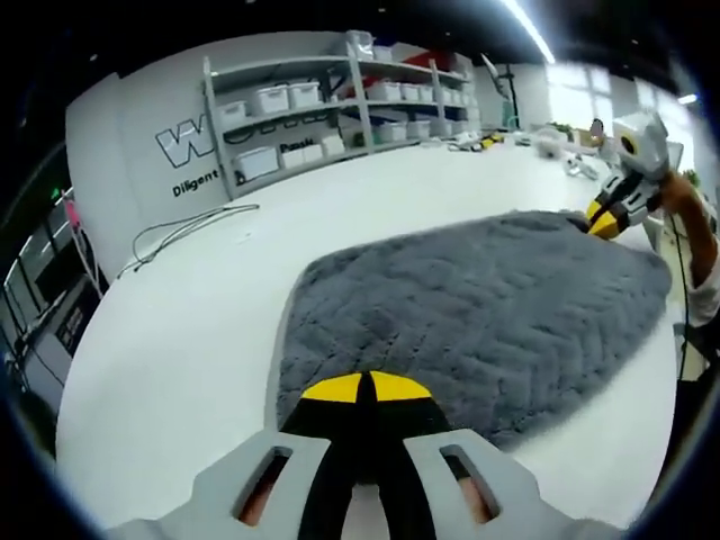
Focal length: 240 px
### Estimate how far from the lens the smooth white table near (169, 338) is. Give it in inches.
Maybe 7.5 inches.

### Tell me the distance from the viewpoint to the towel near (484, 315). Give it in inches.
That's 5.3 inches.

### Along the viewing direction, how far away is pixel (201, 149), in inches?
71.3 inches from the camera.

### is the camera less than 4 inches away from pixel (190, 348)
No.

### Please report how much more distance separates the camera from pixel (394, 84) than from pixel (165, 282). Give it in inches.
That's about 77.9 inches.

### Find the depth of pixel (379, 176). Give it in inches.
Looks like 25.2 inches.

